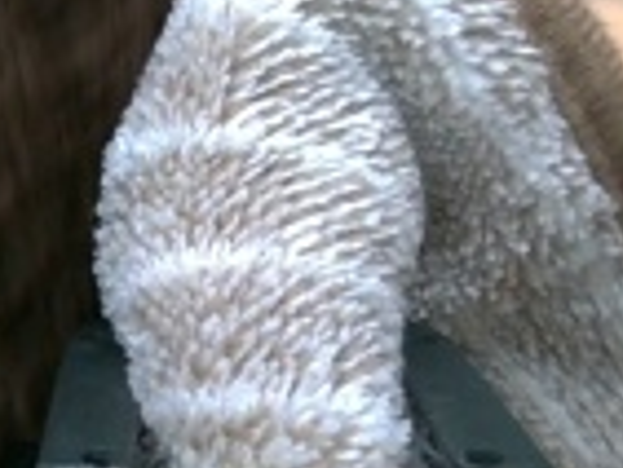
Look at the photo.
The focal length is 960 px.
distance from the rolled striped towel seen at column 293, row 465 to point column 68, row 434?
1.9 centimeters
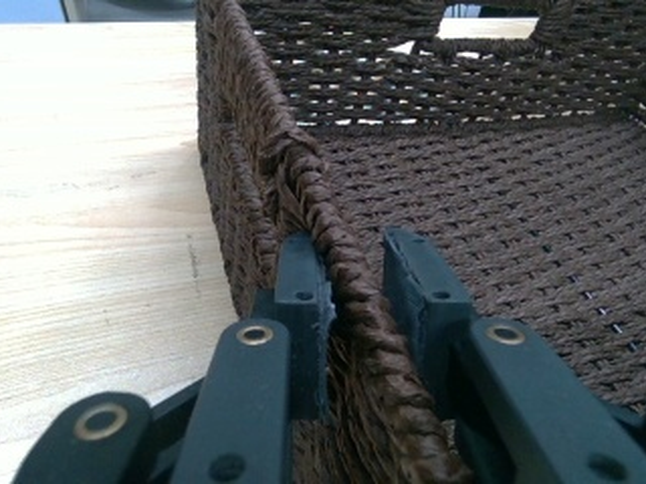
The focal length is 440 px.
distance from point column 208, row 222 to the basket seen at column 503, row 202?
17.7 centimeters
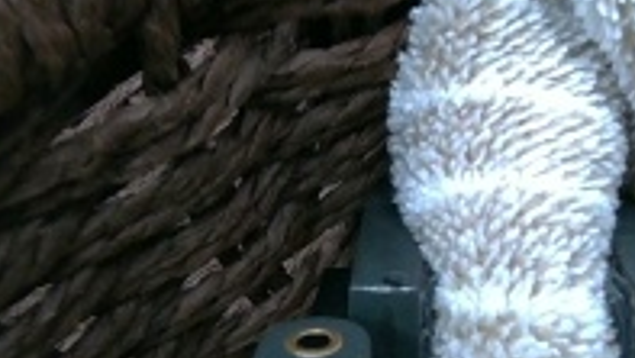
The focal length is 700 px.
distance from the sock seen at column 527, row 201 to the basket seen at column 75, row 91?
5.6 centimeters
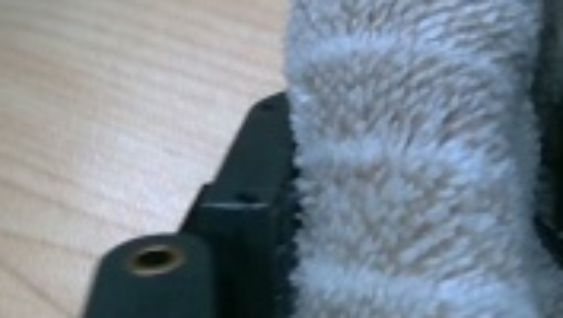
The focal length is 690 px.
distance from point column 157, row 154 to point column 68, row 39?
4.5 centimeters
